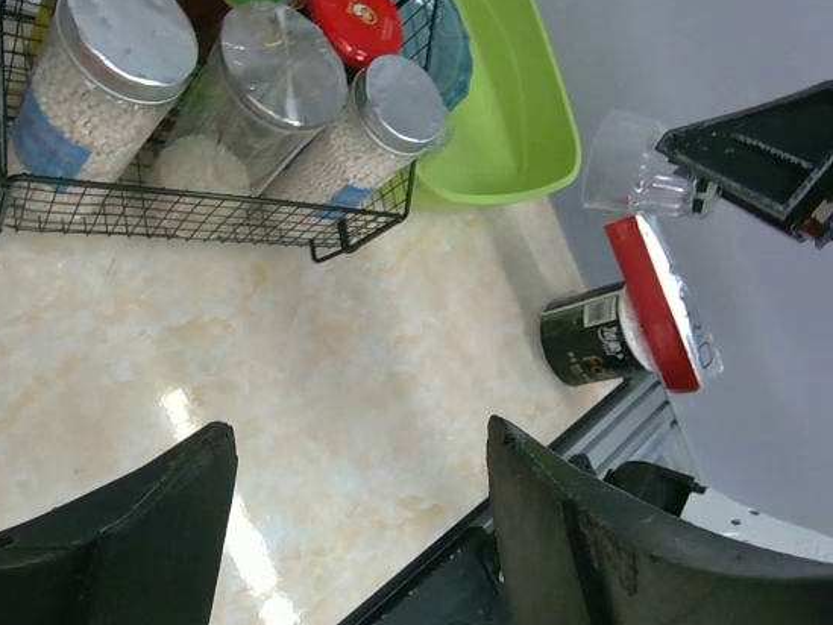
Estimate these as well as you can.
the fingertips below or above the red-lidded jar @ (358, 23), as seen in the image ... Below
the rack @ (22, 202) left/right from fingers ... Left: 19.7 centimetres
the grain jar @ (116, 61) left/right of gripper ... Left
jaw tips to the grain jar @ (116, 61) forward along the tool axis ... 16.9 centimetres
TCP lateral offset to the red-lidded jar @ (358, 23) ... Left: 0.2 centimetres
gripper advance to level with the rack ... 20.7 centimetres
